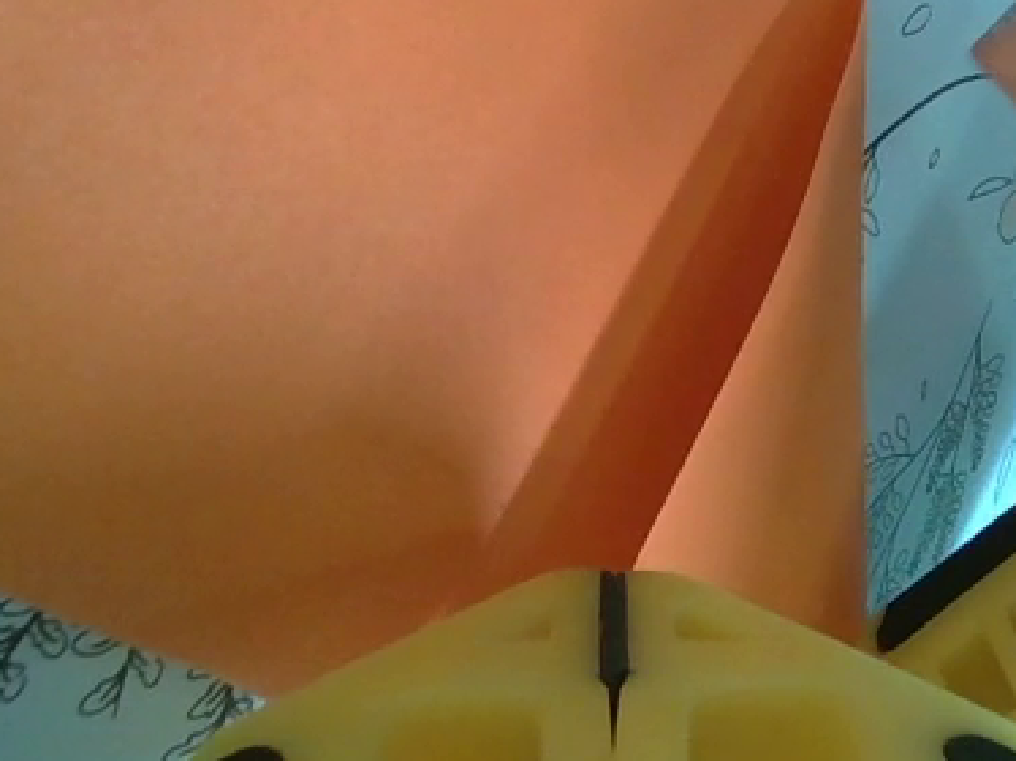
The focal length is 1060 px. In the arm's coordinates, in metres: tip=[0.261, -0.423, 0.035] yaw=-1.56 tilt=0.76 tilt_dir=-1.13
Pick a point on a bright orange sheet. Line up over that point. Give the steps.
Bright orange sheet: pixel (292, 63)
Going straight down, the gripper lands at: (508, 561)
Gap right in the image ≈ -0.020 m
Gap up in the image ≈ 0.049 m
Image right, in the arm's axes = (cos(yaw), sin(yaw)) = (cos(-1.56), sin(-1.56)) = (0.011, -1.000)
Image up, in the arm's axes = (-sin(yaw), cos(yaw)) = (1.000, 0.011)
Move = gap right · image right + gap up · image up = -0.020 · (0.011, -1.000) + 0.049 · (1.000, 0.011) = (0.049, 0.021) m
New position = tip + move = (0.261, -0.423) + (0.049, 0.021) = (0.310, -0.402) m
Length of the move = √(0.049² + 0.021²) = 0.053 m
Lined up before the move (within 0.02 m)? 0.053 ≥ 0.02, so no
